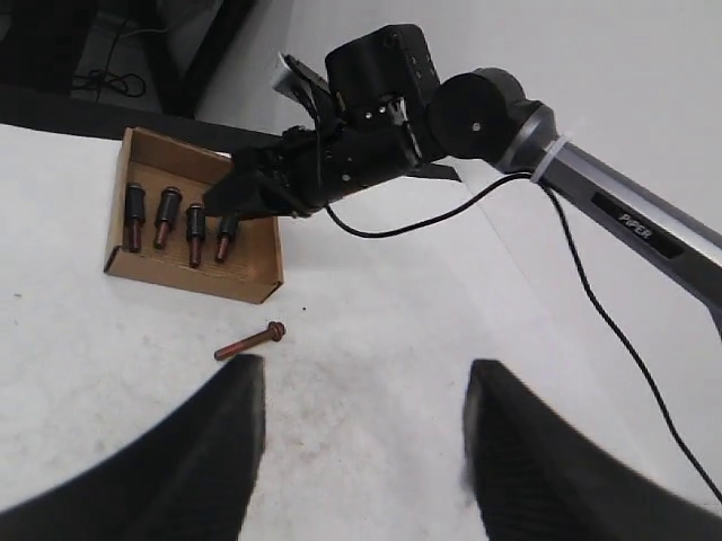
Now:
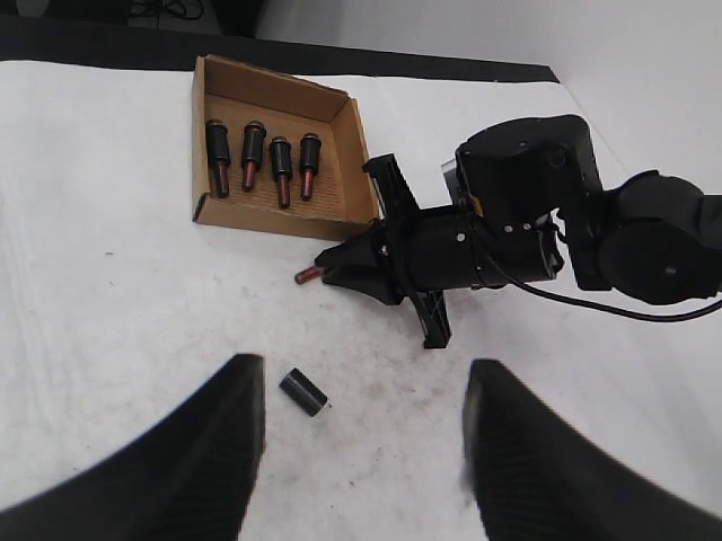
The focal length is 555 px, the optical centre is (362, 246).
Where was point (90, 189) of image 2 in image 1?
[6, 236]
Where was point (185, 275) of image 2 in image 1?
[89, 321]
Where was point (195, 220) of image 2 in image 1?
[106, 271]
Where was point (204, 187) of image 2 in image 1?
[117, 241]
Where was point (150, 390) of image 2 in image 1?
[39, 426]
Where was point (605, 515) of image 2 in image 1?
on the gripper
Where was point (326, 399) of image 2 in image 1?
hidden
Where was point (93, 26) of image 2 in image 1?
[30, 93]
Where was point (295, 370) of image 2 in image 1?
hidden
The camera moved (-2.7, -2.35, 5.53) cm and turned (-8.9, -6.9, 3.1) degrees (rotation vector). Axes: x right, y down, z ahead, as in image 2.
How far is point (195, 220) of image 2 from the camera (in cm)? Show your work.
Same point in image 1: (106, 271)
Lens distortion: small
Corrected for the turn = (106, 271) rotated by (8.9, 6.9, -3.1) degrees = (182, 197)
Disparity in y = 197 - 220 = -23 px
Pixels from centre = 197 - 246 = -49 px
Depth = (focal length * move down - pixels from centre * move ahead) / disparity = (555 * (-2.35) - (-49) * 5.53) / (-23) = (-1304.25 - (-270.97)) / (-23) = -1033.28 / (-23) = 44.9 cm
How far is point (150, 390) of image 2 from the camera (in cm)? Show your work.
Same point in image 1: (39, 426)
Lens distortion: small
Corrected for the turn = (39, 426) rotated by (8.9, 6.9, -3.1) degrees = (140, 341)
Disparity in y = 341 - 390 = -49 px
Pixels from centre = 341 - 246 = 95 px
Depth = (focal length * move down - pixels from centre * move ahead) / disparity = (555 * (-2.35) - 95 * 5.53) / (-49) = (-1304.25 - 525.35) / (-49) = -1829.6 / (-49) = 37.3 cm
